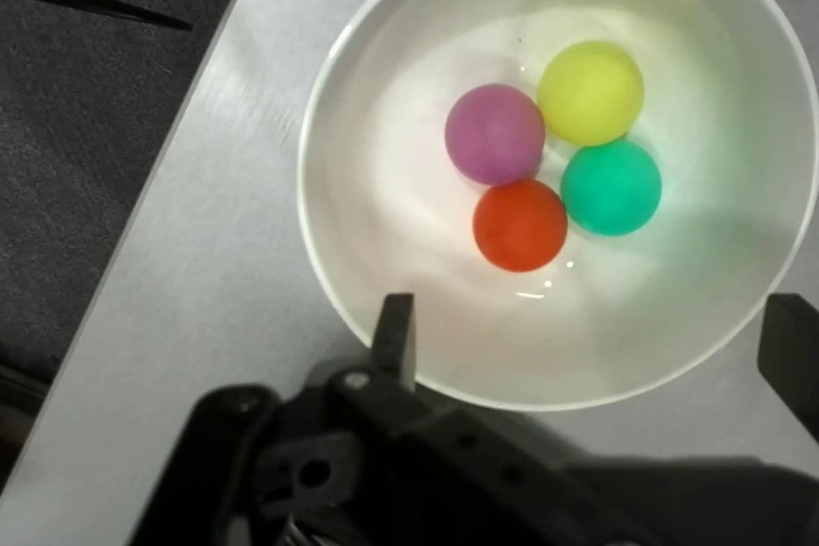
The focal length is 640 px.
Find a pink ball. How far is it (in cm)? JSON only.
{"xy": [496, 134], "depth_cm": 25.7}
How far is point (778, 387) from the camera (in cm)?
15.1
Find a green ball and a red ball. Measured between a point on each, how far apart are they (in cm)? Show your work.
Green ball: pixel (611, 187), depth: about 26.2 cm
Red ball: pixel (519, 226), depth: about 27.9 cm
Offset in the image plane: about 3.9 cm
Depth offset = 27.9 - 26.2 = 1.7 cm
Distance = sqrt(offset in the image plane^2 + depth offset^2) = sqrt(3.9^2 + 1.7^2) = 4.3 cm
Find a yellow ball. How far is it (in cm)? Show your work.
Location: (591, 93)
Edge pixels: (541, 111), (641, 75)
Size in pixels = sqrt((641 - 541)^2 + (111 - 75)^2) = 106 px
Physical size: about 4.2 cm
Depth = focal length * physical size / size in pixels = 640 * 4.2 / 106 = 25.4 cm
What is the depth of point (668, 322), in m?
0.269
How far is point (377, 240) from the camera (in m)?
0.277
